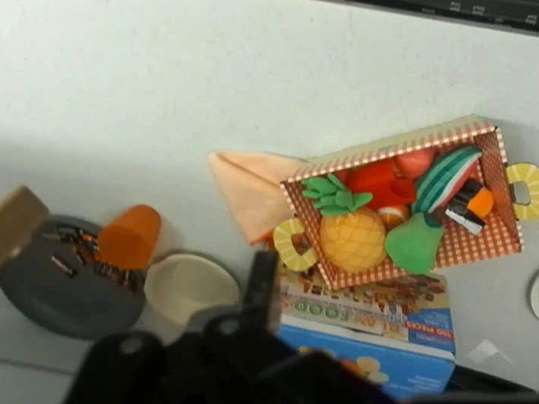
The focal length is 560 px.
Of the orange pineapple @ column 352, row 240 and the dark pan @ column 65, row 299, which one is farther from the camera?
dark pan
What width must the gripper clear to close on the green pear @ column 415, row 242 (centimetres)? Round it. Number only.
7
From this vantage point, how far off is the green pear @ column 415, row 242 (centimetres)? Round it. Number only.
70
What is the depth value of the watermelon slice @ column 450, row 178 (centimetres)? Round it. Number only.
71
